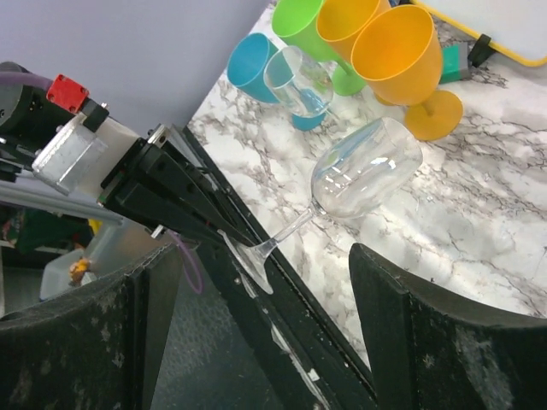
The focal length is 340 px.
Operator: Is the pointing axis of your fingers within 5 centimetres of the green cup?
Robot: no
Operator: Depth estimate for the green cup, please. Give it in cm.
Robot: roughly 47.7 centimetres
